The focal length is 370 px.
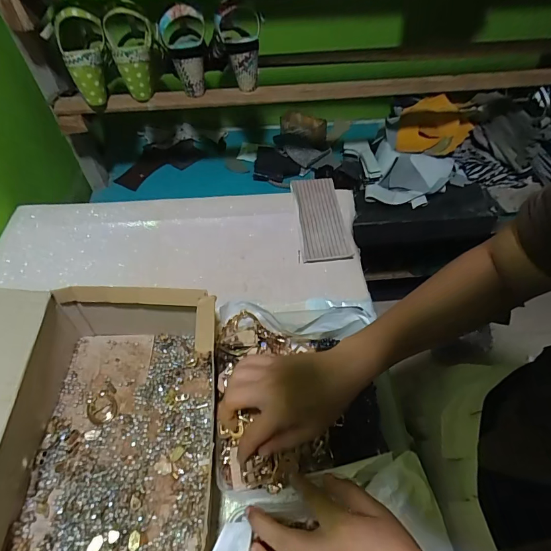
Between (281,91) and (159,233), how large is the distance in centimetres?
34.7

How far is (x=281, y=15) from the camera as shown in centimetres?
81.5

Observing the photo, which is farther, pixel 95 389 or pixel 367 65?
pixel 367 65

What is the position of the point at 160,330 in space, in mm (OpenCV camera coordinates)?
(-161, 77, 520)

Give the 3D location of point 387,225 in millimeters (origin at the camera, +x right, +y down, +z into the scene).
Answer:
(248, -111, 824)

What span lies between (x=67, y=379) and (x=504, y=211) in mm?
899

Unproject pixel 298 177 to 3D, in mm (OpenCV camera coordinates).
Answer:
(56, -242, 911)

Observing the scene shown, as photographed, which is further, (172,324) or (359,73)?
(359,73)

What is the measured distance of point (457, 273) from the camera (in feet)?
1.202

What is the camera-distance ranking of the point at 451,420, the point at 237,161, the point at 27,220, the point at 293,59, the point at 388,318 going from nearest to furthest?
1. the point at 388,318
2. the point at 451,420
3. the point at 27,220
4. the point at 293,59
5. the point at 237,161

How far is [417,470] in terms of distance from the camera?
35.1 cm

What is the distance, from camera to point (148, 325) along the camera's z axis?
51.1 centimetres

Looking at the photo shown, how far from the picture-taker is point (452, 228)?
0.845 metres

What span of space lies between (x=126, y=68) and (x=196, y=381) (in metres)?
0.533

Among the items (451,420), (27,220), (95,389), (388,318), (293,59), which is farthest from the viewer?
(293,59)

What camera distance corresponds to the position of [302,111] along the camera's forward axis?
98.8 centimetres

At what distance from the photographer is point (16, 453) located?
1.300 ft

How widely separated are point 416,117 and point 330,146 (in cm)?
21.5

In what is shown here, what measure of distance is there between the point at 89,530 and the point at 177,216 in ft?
1.482

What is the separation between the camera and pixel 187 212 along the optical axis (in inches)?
25.69

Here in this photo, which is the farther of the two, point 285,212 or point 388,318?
point 285,212

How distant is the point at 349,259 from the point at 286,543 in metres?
0.411

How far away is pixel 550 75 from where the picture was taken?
2.382 feet
